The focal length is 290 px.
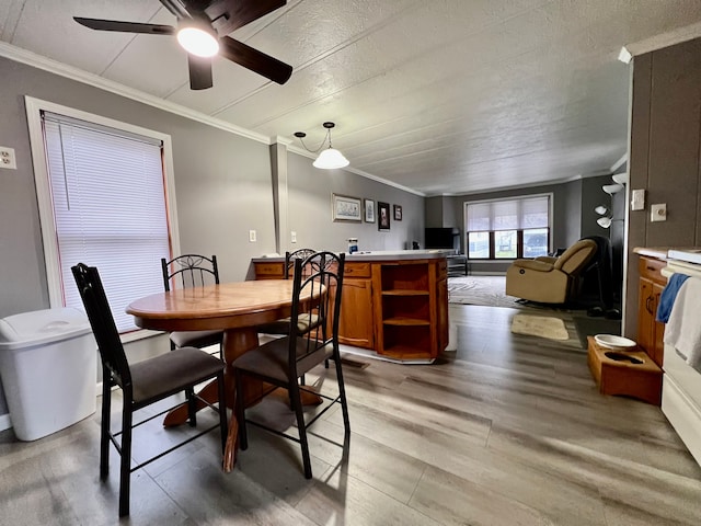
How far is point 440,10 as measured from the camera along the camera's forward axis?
1.61 m

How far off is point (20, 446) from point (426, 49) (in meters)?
3.34

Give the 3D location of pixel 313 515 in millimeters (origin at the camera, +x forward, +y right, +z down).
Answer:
(1085, -137, 944)

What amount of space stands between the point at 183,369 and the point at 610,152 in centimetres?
607

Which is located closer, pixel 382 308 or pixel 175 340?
pixel 175 340

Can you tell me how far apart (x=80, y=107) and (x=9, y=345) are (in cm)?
162

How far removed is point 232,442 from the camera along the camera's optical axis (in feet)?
4.58

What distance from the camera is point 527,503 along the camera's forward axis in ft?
3.59

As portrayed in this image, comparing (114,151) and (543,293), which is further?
(543,293)

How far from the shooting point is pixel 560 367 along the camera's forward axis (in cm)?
221

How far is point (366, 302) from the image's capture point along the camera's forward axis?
98.7 inches

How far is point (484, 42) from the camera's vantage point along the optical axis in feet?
6.17

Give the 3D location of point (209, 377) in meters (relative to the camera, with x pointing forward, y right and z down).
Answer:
(1.30, -0.63, 0.51)

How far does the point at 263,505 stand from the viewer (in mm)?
1132

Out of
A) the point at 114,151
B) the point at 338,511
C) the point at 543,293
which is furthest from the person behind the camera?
the point at 543,293

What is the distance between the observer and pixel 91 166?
82.8 inches

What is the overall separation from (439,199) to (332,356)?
276 inches

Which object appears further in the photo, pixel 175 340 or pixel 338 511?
pixel 175 340

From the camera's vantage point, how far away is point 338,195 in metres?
4.60

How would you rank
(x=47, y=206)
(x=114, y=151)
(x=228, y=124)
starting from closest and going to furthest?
(x=47, y=206) < (x=114, y=151) < (x=228, y=124)

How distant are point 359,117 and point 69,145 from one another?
7.76 ft

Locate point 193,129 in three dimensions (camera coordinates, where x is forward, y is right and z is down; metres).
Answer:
(2.74, -1.48, -1.26)

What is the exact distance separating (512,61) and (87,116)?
3.08 meters
